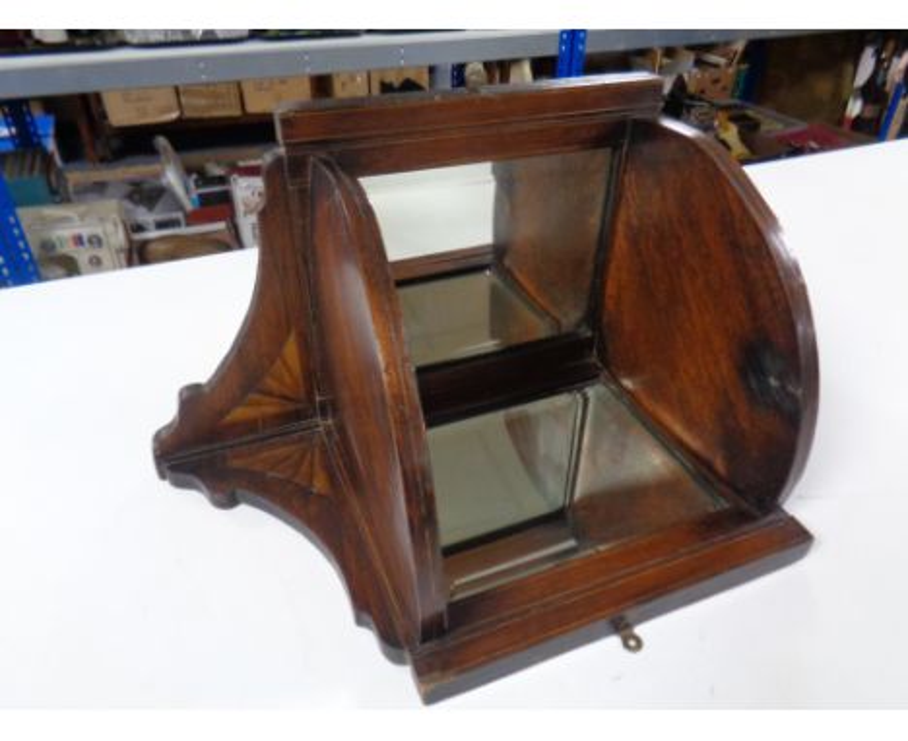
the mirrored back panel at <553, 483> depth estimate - 31.2 inches.
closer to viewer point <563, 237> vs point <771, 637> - Point <771, 637>.
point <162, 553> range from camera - 29.5 inches.
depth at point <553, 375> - 33.0 inches.
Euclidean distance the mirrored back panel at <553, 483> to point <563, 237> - 7.5 inches.
